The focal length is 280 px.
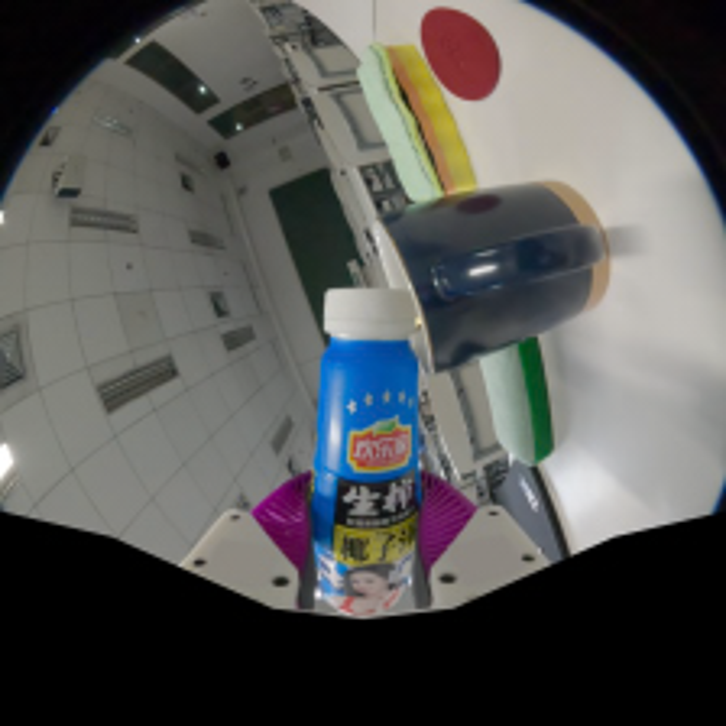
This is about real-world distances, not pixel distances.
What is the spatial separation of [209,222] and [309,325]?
124.86 inches

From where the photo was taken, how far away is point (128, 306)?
2.17 metres

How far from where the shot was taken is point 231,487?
2.90 m

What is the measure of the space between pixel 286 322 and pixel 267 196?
310.0 centimetres

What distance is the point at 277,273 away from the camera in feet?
19.45

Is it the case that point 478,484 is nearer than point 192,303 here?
Yes

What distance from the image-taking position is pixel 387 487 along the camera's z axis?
0.345 ft

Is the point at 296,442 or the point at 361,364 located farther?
the point at 296,442

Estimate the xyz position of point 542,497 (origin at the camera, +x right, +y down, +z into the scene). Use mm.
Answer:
(214, 162, 258)

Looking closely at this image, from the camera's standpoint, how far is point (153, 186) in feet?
9.03

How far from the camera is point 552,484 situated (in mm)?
241

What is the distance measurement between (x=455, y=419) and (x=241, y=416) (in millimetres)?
3542

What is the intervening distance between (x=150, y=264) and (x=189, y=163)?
3329 millimetres

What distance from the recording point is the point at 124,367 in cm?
196.1

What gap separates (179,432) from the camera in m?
2.46

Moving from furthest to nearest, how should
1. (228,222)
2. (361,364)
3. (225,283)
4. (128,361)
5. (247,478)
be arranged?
(228,222)
(225,283)
(247,478)
(128,361)
(361,364)

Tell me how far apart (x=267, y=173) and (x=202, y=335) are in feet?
14.96

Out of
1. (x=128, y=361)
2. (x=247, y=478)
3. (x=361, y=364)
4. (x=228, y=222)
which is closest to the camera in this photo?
(x=361, y=364)

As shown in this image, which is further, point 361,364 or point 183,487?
point 183,487

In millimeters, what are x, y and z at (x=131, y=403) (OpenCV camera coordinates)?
(-2145, 384, 1923)

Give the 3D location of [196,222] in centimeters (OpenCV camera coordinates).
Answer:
(-300.1, -250.9, 396.0)

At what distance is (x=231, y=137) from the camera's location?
4564 millimetres

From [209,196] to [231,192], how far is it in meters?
0.95
